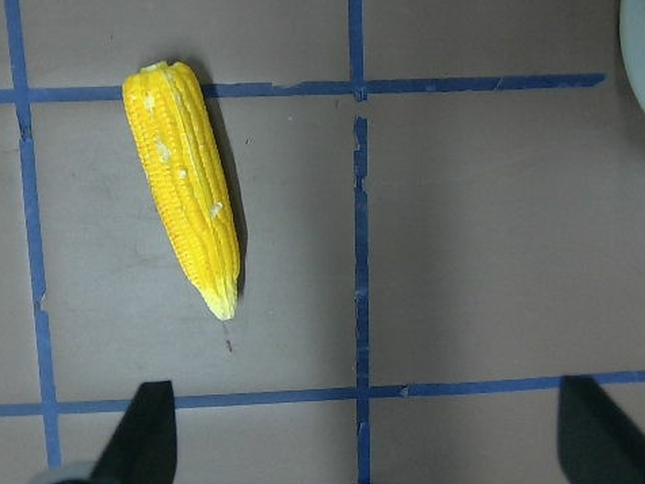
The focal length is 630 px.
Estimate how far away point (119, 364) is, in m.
0.479
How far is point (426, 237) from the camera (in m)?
0.477
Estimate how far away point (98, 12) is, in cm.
43.6
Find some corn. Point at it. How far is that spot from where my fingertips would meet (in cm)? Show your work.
Where the fingertips would meet: at (361, 392), depth ~ 16.0 cm
Corn: at (168, 121), depth ~ 40.1 cm
Ahead = object depth - fingertip depth = 40.1 - 16.0 = 24.1 cm
Right of the fingertips ~ -10.5 cm
Down from the fingertips ~ -8.6 cm
Straight-line distance = sqrt(ahead**2 + right**2 + down**2) = sqrt(24.1**2 + (-10.5)**2 + (-8.6)**2) = 27.7 cm
